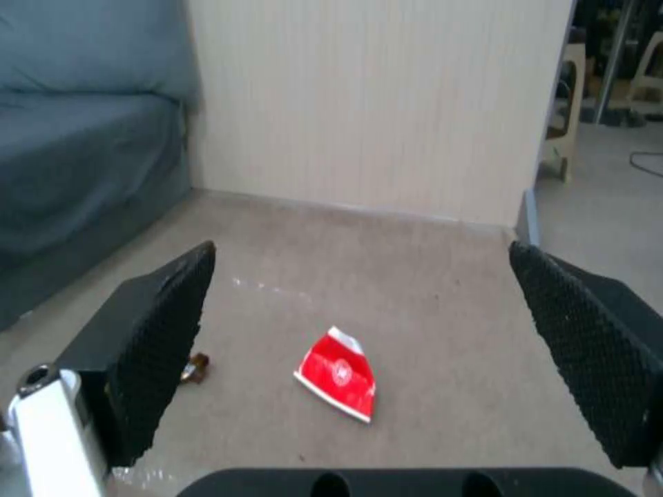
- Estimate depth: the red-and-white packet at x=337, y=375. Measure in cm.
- around 64 centimeters
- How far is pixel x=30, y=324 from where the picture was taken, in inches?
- around 30 inches
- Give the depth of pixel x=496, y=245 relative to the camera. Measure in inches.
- around 41 inches
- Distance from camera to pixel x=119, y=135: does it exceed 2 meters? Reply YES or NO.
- NO
